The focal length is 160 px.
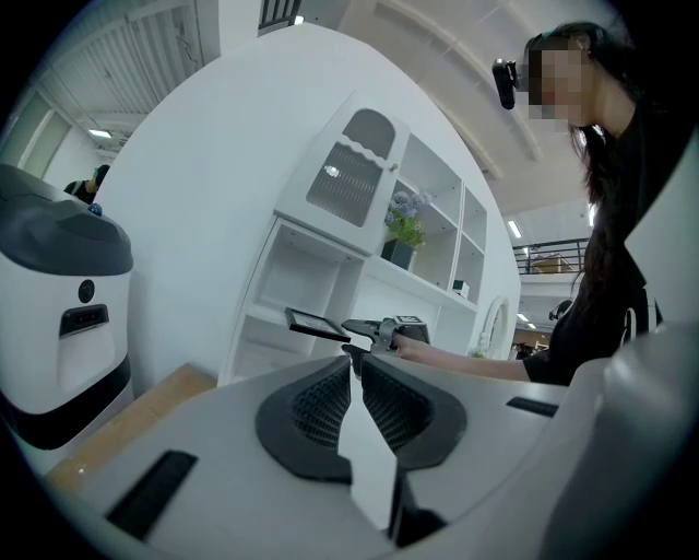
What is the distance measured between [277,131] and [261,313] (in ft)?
2.872

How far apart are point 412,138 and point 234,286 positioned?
102.1 centimetres

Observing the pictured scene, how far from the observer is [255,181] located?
1.976ft

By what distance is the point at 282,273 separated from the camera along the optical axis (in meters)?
0.631

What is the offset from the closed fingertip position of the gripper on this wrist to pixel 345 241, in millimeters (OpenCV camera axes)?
(-23, -156, 342)

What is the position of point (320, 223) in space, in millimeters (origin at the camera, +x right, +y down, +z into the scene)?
(-82, -145, 425)

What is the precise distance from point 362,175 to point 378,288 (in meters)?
0.505

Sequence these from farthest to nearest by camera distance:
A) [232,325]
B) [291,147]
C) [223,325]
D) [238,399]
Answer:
1. [291,147]
2. [223,325]
3. [232,325]
4. [238,399]

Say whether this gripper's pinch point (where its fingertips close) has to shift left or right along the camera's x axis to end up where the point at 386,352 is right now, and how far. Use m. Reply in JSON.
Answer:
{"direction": "right", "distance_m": 0.062}

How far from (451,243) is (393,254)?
1.110 feet

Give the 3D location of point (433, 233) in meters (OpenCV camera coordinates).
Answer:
(0.425, -0.231, 0.789)

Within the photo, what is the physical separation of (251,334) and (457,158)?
202.9cm

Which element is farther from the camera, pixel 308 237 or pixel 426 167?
pixel 426 167

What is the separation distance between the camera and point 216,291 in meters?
0.543

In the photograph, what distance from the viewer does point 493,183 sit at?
3844 mm

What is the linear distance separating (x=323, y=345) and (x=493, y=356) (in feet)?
6.520

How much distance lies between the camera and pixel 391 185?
1.694 ft

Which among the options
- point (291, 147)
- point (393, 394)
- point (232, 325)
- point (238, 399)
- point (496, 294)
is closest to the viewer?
point (238, 399)

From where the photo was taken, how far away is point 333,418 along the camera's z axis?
3.26 inches

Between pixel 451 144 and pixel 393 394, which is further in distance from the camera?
pixel 451 144

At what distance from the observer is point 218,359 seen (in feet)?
1.719

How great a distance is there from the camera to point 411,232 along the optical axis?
69.7 centimetres

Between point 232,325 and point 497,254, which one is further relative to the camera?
point 497,254

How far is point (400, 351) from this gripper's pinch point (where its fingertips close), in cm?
23.1

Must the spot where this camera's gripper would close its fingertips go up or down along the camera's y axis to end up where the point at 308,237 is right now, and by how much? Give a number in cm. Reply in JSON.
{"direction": "up", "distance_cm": 16.6}

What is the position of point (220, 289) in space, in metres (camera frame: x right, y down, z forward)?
(-0.515, 0.045, 0.549)

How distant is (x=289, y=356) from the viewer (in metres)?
0.623
